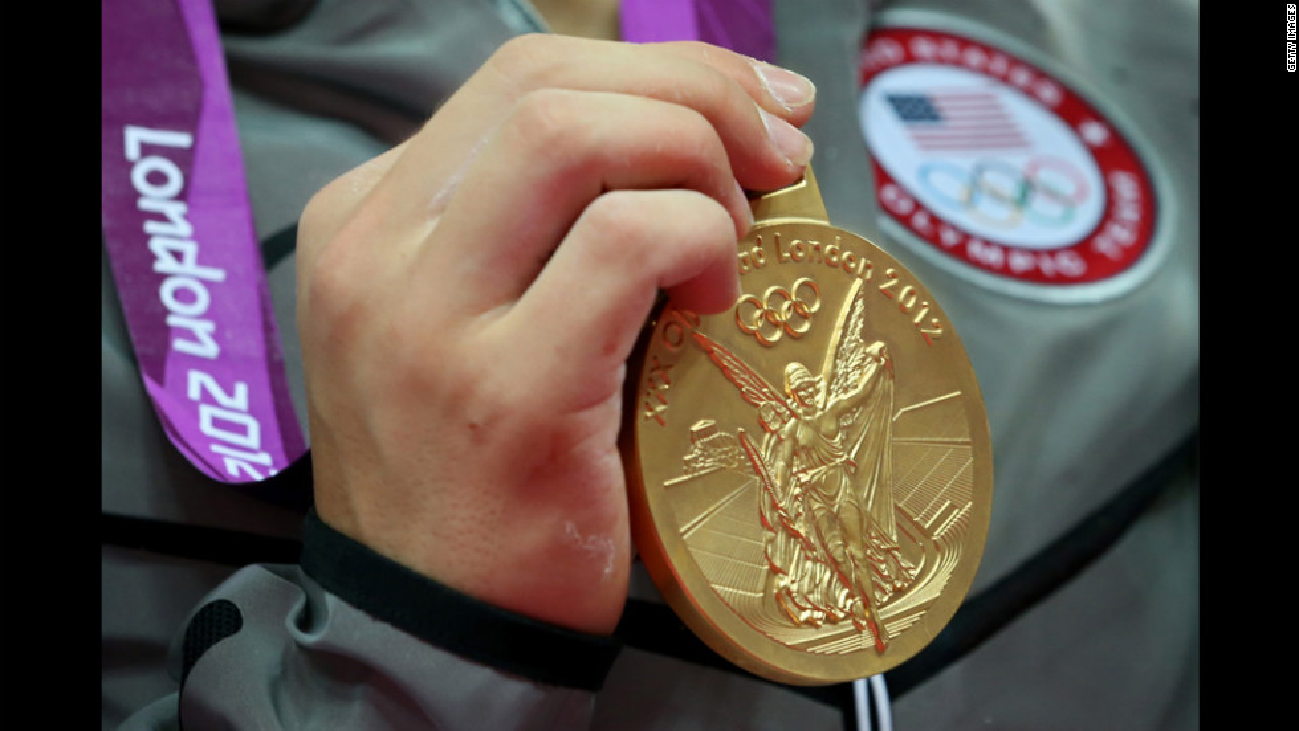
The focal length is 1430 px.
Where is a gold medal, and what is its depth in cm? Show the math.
Pixel: (810, 454)
Opposite edges: (798, 184), (818, 681)
Size in pixels = √((818 - 798)² + (681 - 184)²) = 497 px
Actual size ≈ 9.3 cm
Distance = focal length · actual size / size in pixels = 1430 · 9.3 / 497 = 26.8 cm
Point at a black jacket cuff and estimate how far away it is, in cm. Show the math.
Pixel: (452, 615)
Opposite edges: (304, 551), (603, 678)
Size in pixels = √((603 - 304)² + (678 - 551)²) = 325 px
Actual size ≈ 5.6 cm
Distance = focal length · actual size / size in pixels = 1430 · 5.6 / 325 = 24.6 cm
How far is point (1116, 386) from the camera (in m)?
0.369
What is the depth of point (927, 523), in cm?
27.9
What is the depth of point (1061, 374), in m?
0.364
